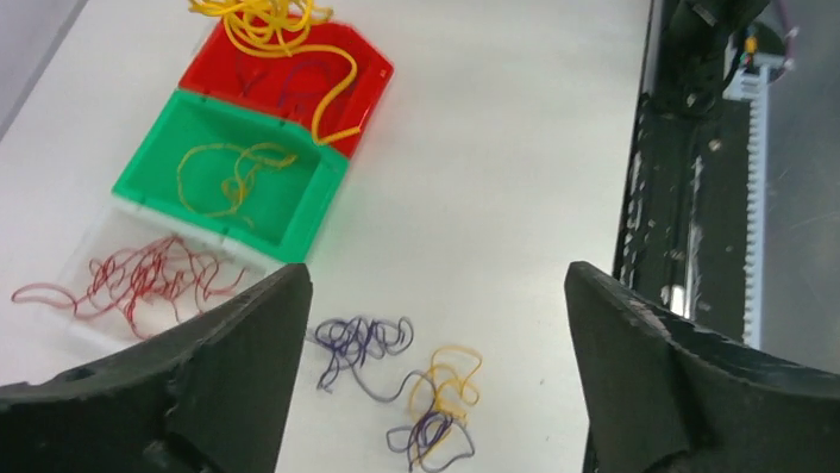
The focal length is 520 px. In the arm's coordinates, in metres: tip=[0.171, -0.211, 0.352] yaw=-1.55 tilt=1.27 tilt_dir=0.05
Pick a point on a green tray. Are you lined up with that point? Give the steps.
Green tray: pixel (293, 192)
Where the gripper would land if lowered vertically: (482, 368)
Offset right in the image ≈ -0.191 m
Offset up in the image ≈ 0.180 m
Image right, in the arm's axes = (cos(yaw), sin(yaw)) = (cos(-1.55), sin(-1.55)) = (0.021, -1.000)
Image up, in the arm's axes = (-sin(yaw), cos(yaw)) = (1.000, 0.021)
Move = offset right × image right + offset up × image up = -0.191 × (0.021, -1.000) + 0.180 × (1.000, 0.021) = (0.176, 0.195) m
New position = tip + move = (0.171, -0.211) + (0.176, 0.195) = (0.347, -0.016) m
Distance to move = √(0.176² + 0.195²) = 0.263 m
Lined up (within 0.02 m)? 0.263 ≥ 0.02, so no
